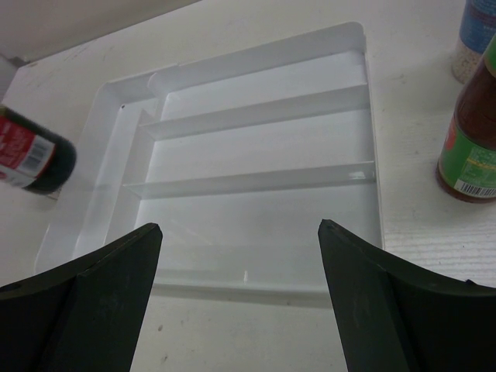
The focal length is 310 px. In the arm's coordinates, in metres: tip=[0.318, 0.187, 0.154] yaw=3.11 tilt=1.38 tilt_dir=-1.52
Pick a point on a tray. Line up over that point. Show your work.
Tray: at (236, 149)
Spot straight below the gripper: (306, 279)
Error right in the picture ~ -0.062 m
Error up in the picture ~ 0.146 m
Picture right, in the arm's axes = (cos(yaw), sin(yaw)) = (cos(3.11), sin(3.11)) = (-1.000, 0.032)
Picture up, in the arm's axes = (-sin(yaw), cos(yaw)) = (-0.032, -1.000)
Move = error right * picture right + error up * picture up = -0.062 * (-1.000, 0.032) + 0.146 * (-0.032, -1.000) = (0.057, -0.148) m
Goal = tip + move = (0.318, 0.187) + (0.057, -0.148) = (0.375, 0.039) m
Distance to move = sqrt(0.057**2 + (-0.148)**2) = 0.159 m
Lined up already (within 0.02 m)? 0.159 >= 0.02, so no
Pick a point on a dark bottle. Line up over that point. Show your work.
Dark bottle: at (36, 158)
Spot straight below the gripper: (306, 279)
Error right in the picture ~ -0.213 m
Error up in the picture ~ 0.106 m
Picture right, in the arm's axes = (cos(yaw), sin(yaw)) = (cos(3.11), sin(3.11)) = (-1.000, 0.032)
Picture up, in the arm's axes = (-sin(yaw), cos(yaw)) = (-0.032, -1.000)
Move = error right * picture right + error up * picture up = -0.213 * (-1.000, 0.032) + 0.106 * (-0.032, -1.000) = (0.210, -0.113) m
Goal = tip + move = (0.318, 0.187) + (0.210, -0.113) = (0.528, 0.074) m
Distance to move = sqrt(0.210**2 + (-0.113)**2) = 0.238 m
Lined up already (within 0.02 m)? 0.238 >= 0.02, so no
